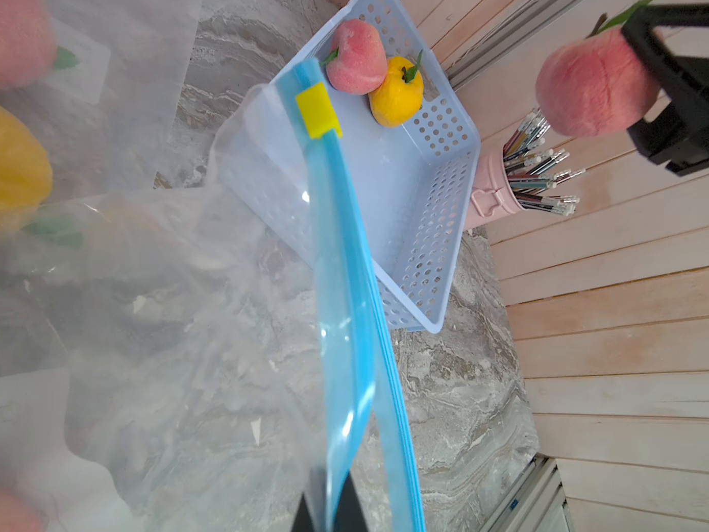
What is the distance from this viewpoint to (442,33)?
0.606 m

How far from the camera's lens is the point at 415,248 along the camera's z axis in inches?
17.14

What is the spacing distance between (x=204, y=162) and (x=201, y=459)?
8.84 inches

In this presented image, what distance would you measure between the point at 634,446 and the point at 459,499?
346 millimetres

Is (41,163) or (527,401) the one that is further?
(527,401)

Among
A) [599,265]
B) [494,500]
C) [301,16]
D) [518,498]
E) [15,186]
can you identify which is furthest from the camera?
[599,265]

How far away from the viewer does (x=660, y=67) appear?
0.733 feet

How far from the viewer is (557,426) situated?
0.637m

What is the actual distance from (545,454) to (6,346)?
77.4 centimetres

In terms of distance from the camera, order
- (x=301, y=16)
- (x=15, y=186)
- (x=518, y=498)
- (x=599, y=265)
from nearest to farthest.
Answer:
(x=15, y=186)
(x=301, y=16)
(x=518, y=498)
(x=599, y=265)

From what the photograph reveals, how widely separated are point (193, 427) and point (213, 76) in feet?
0.948

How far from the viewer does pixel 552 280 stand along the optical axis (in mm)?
625

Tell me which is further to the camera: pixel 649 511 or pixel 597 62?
pixel 649 511

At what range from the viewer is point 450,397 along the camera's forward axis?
463 millimetres

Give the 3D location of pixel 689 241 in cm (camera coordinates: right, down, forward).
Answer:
(46.7, -3.0, 52.3)

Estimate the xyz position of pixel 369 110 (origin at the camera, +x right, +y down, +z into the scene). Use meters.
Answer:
(0.017, -0.196, 0.477)

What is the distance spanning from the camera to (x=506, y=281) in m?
0.667

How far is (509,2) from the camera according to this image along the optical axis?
1.932 feet

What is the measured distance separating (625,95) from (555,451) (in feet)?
1.995

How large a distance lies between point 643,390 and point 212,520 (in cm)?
63.8

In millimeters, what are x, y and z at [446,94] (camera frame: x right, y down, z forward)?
(122, -217, 488)

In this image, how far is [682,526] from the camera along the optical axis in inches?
21.42

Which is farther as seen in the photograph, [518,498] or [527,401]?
[527,401]
